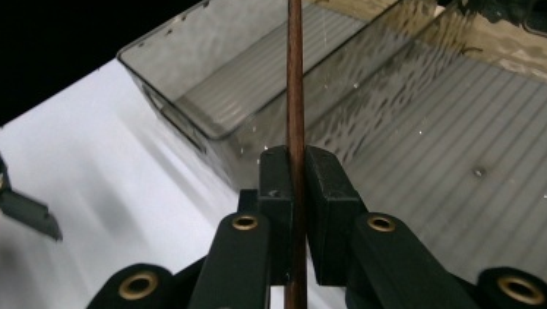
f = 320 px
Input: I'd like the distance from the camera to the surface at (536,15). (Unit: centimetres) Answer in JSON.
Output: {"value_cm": 25.5}
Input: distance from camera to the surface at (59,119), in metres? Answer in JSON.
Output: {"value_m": 0.352}
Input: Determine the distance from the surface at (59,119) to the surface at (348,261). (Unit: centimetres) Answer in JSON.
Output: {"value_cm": 38.7}
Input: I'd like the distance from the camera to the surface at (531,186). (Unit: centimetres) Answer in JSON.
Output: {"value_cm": 21.9}
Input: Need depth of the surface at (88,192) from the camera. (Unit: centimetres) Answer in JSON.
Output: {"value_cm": 28.4}
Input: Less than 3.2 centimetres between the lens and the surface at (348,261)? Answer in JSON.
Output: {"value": false}
